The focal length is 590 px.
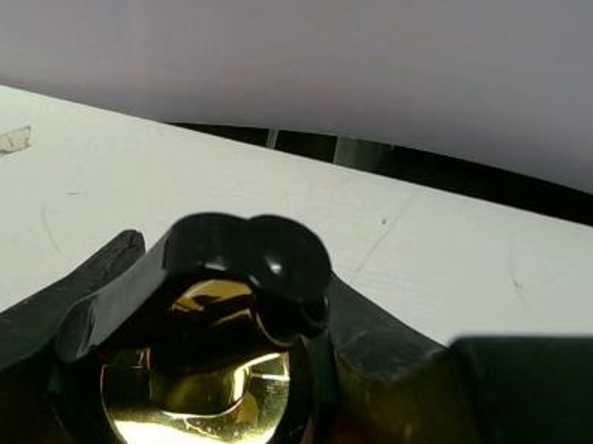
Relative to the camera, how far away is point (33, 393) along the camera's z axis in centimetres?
7.1

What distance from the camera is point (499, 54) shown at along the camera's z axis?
401 millimetres

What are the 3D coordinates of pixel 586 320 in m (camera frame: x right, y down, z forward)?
(0.194, 0.066, 0.423)

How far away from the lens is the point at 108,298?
0.084 meters

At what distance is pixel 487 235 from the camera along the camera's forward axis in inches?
17.57

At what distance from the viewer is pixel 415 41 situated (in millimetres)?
402

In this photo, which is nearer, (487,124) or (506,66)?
(506,66)

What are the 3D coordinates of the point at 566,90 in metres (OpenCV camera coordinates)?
(0.183, -0.091, 0.415)

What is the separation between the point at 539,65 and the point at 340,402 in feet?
1.252

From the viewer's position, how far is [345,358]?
0.076 m

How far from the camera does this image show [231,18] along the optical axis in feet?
1.319

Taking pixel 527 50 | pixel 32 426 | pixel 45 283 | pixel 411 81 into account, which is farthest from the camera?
pixel 411 81

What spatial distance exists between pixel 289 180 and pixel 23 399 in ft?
1.246

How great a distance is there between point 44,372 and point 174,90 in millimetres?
410

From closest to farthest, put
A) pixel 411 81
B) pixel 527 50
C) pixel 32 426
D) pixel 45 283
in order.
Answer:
pixel 32 426 → pixel 45 283 → pixel 527 50 → pixel 411 81

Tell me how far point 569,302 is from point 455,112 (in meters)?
0.155

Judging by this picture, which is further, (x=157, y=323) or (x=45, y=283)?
(x=45, y=283)

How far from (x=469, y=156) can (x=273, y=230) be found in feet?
1.456

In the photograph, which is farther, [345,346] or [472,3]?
[472,3]

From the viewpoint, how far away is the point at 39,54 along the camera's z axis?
43.6 centimetres

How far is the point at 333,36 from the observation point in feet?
1.338

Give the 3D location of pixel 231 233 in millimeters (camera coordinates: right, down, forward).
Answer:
(-8, 1, 73)
